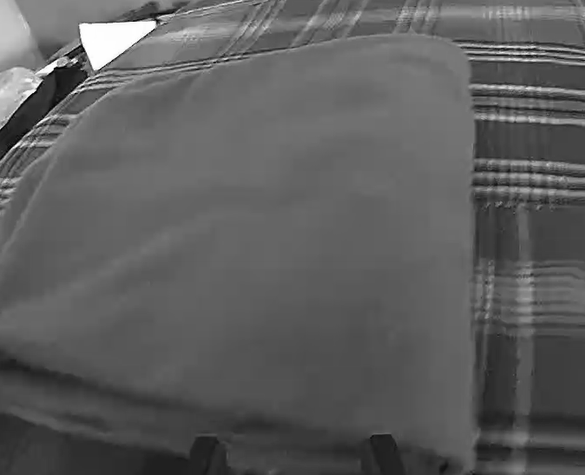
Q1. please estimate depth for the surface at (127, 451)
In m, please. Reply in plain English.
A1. The distance from the camera to the surface at (127, 451) comes out to 0.180 m.

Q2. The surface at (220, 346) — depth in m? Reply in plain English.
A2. Seen from the camera, the surface at (220, 346) lies at a depth of 0.160 m.

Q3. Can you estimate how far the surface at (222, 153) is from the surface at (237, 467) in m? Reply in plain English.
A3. As the crow flies, the surface at (237, 467) to the surface at (222, 153) is 0.120 m.

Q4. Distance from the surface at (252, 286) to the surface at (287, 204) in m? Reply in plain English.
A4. A string stretched from the surface at (287, 204) to the surface at (252, 286) would measure 0.033 m.

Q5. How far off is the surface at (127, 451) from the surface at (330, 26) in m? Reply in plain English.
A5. A string stretched from the surface at (330, 26) to the surface at (127, 451) would measure 0.352 m.

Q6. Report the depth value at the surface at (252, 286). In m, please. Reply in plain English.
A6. The surface at (252, 286) is at a depth of 0.169 m.

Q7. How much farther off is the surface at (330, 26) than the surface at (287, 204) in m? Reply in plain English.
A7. The surface at (330, 26) sits deeper in the scene than the surface at (287, 204), by 0.224 m.

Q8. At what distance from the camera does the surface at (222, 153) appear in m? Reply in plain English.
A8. The scene depth at the surface at (222, 153) is 0.212 m.

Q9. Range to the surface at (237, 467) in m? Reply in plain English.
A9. From the lens, the surface at (237, 467) is about 0.166 m away.

